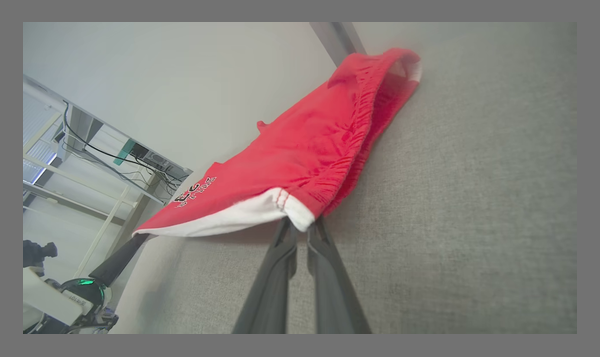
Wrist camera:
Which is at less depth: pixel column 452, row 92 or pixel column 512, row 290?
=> pixel column 512, row 290
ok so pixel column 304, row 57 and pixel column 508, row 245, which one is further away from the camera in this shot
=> pixel column 304, row 57
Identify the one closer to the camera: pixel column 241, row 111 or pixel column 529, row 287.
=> pixel column 529, row 287
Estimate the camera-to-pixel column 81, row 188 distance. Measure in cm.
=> 165.4 centimeters
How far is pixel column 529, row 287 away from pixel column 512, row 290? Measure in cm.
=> 0.6 centimeters
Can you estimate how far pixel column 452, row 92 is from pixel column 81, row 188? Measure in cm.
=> 239.9 centimeters
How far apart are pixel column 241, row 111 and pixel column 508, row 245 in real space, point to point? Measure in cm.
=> 74.1 centimeters
